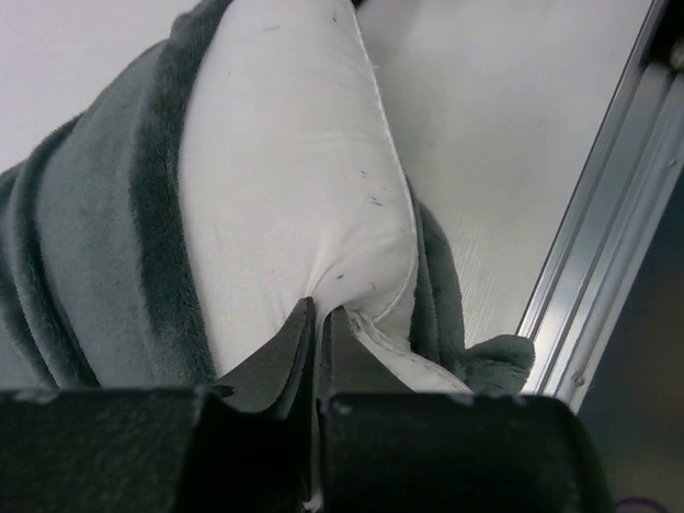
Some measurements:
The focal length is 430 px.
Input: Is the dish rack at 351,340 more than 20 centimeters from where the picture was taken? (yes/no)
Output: I can't spot any dish rack.
Input: Distance, the point at 516,211 to the point at 342,166? Measure in cm. Answer in a sentence.
Output: The distance separating the point at 516,211 and the point at 342,166 is roughly 31.6 centimeters.
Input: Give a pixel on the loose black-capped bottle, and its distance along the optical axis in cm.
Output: I'd need a view that shows the loose black-capped bottle, and this one doesn't.
Input: Is the point at 522,192 out past 30 centimeters from the camera? (yes/no)
Output: Yes
Input: How much further from the lens than the point at 224,54 is the rail at 605,243? Measure in cm. Answer in a sentence.
Output: The depth offset of the rail at 605,243 relative to the point at 224,54 is 22.7 centimeters.
